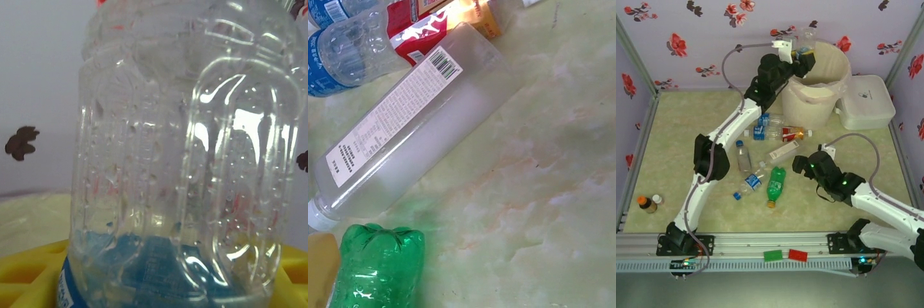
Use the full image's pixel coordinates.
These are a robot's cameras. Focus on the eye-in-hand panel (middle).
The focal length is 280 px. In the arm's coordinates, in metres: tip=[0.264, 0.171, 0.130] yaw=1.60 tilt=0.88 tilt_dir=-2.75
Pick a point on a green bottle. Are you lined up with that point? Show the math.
Green bottle: at (378, 268)
Spot straight below the gripper: (548, 243)
Offset right in the picture ≈ -0.103 m
Offset up in the picture ≈ -0.013 m
Picture right, in the arm's axes = (cos(yaw), sin(yaw)) = (cos(1.60), sin(1.60)) = (-0.029, 1.000)
Picture up, in the arm's axes = (-sin(yaw), cos(yaw)) = (-1.000, -0.029)
Move = offset right * picture right + offset up * picture up = -0.103 * (-0.029, 1.000) + (-0.013) * (-1.000, -0.029) = (0.016, -0.103) m
Target = tip + move = (0.264, 0.171) + (0.016, -0.103) = (0.280, 0.068) m
Distance to move = sqrt(0.016^2 + (-0.103)^2) = 0.104 m
Lined up (within 0.02 m)? 0.104 >= 0.02, so no
